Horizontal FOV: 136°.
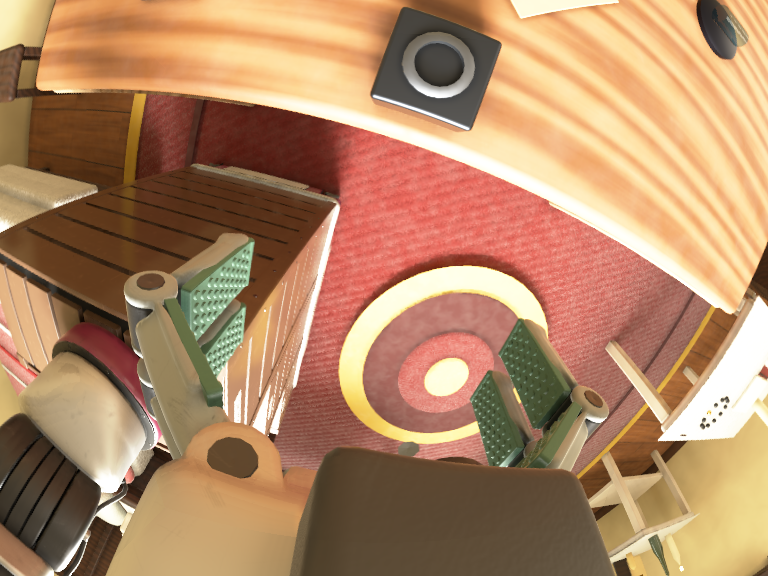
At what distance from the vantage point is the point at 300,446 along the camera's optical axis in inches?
64.76

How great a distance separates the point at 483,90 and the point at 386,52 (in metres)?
0.075

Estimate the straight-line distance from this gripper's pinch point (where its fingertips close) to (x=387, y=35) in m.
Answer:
0.248

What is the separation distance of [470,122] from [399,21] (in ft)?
0.306

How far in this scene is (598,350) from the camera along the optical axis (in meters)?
1.324

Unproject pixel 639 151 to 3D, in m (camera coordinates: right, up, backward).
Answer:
(0.272, 0.145, -0.248)

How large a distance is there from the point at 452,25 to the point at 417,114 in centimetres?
7.7

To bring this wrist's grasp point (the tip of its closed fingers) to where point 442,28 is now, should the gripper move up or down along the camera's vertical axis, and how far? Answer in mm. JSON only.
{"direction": "up", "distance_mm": 205}

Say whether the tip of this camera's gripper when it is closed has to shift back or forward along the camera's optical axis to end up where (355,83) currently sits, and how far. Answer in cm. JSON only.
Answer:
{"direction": "forward", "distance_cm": 10.4}

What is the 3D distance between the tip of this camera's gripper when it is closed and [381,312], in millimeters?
1068

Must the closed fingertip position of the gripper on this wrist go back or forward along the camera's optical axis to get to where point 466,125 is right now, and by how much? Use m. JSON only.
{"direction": "forward", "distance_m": 0.077}

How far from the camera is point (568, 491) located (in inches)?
1.07

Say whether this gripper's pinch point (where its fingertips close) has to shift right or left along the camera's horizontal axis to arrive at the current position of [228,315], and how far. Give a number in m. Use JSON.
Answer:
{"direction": "left", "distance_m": 0.058}

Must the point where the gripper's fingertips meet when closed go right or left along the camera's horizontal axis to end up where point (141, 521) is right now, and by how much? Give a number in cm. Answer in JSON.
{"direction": "left", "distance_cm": 2.8}

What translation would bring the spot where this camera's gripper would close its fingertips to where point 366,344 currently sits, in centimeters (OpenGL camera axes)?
(-6.6, -20.5, -113.1)

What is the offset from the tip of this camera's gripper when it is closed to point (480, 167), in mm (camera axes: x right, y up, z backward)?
(93, 130, -142)

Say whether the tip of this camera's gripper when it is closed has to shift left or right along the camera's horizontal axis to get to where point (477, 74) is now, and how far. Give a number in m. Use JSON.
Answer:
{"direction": "right", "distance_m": 0.071}

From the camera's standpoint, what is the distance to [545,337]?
121 mm

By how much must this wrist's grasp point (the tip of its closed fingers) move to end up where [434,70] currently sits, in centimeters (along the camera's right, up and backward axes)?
(4.0, 17.3, -5.9)

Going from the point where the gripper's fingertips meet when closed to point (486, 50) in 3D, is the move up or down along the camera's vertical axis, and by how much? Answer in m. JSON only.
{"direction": "up", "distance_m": 0.191}
